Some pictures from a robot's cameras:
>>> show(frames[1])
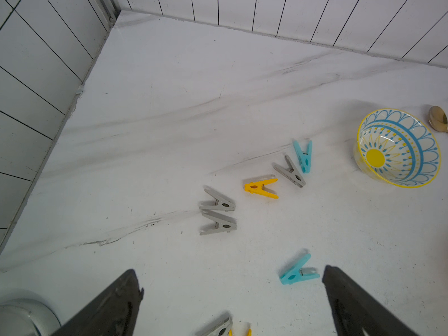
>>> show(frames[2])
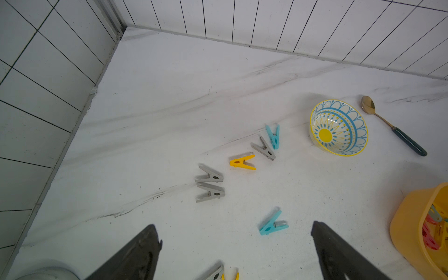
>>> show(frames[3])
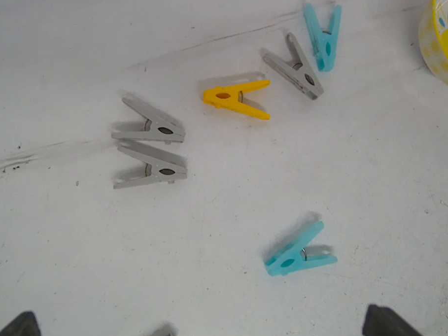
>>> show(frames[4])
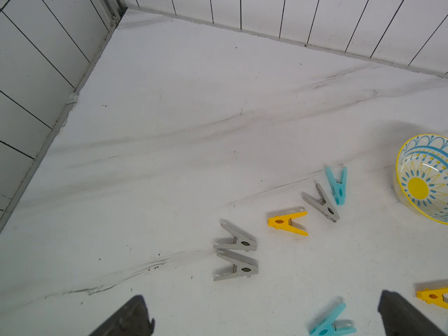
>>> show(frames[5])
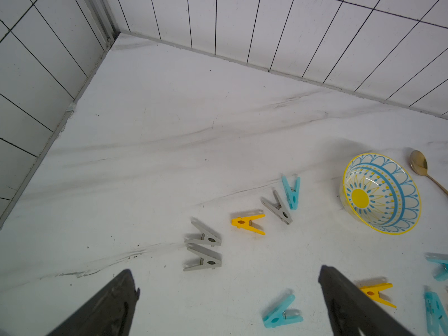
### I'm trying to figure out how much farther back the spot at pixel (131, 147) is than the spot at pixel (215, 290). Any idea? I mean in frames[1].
2.5 inches

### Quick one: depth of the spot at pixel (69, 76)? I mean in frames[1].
15.2 inches

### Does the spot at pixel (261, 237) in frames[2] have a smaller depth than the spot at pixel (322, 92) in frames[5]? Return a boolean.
true

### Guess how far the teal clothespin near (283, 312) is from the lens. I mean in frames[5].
10.5 inches

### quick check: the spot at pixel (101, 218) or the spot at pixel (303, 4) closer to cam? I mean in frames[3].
the spot at pixel (101, 218)

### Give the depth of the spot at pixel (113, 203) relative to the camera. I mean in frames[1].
11.8 inches

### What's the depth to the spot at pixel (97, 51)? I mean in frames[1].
17.2 inches

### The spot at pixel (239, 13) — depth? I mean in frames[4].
17.7 inches

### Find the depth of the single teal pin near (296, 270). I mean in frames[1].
10.4 inches

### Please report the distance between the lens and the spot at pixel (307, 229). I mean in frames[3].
11.0 inches

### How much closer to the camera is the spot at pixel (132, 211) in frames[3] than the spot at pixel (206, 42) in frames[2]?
7.5 inches

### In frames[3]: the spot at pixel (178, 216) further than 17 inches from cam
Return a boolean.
false

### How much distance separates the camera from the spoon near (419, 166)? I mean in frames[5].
14.5 inches

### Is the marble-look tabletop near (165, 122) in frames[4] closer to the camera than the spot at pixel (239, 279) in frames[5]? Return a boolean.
false

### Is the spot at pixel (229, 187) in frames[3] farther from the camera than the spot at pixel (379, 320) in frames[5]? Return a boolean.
true

